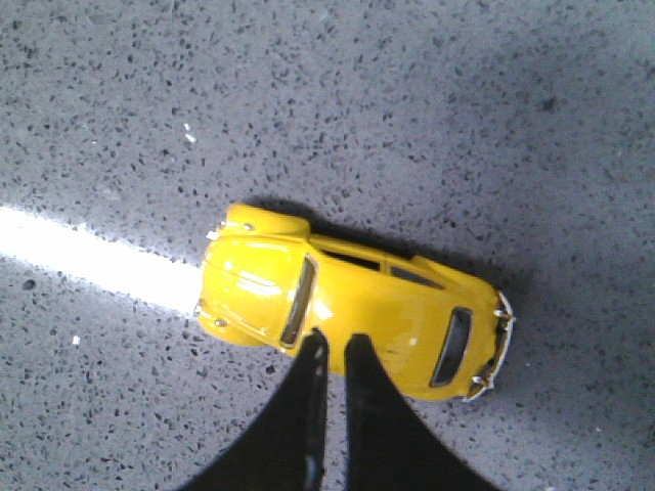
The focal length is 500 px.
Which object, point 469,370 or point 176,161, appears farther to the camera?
point 176,161

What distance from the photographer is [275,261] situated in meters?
0.16

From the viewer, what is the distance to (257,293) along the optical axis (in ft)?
0.54

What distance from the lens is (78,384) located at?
0.634ft

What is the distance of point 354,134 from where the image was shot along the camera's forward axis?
18.6 cm

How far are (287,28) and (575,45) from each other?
0.343ft

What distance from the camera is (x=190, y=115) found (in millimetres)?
187

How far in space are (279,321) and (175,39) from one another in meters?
0.11

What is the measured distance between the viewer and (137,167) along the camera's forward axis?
0.19 metres

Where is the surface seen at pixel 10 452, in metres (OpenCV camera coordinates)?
(-0.125, 0.085, 0.196)

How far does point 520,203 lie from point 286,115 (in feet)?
0.30

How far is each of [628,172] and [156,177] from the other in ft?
0.57

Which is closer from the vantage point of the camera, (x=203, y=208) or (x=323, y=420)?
(x=323, y=420)

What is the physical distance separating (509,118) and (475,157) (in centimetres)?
1.8

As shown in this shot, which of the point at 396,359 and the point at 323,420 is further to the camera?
the point at 396,359

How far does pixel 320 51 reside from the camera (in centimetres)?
18.5

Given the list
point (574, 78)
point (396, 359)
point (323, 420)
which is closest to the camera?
point (323, 420)

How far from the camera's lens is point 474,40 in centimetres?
18.3

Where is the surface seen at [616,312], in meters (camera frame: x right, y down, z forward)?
(0.106, 0.029, 0.187)

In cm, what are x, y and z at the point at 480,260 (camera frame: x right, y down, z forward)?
(5.6, 1.0, 18.8)

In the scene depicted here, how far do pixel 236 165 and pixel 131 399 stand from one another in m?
0.10

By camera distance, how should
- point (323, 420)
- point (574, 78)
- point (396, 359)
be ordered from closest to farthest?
point (323, 420)
point (396, 359)
point (574, 78)

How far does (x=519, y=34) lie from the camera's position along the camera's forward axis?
0.599 ft
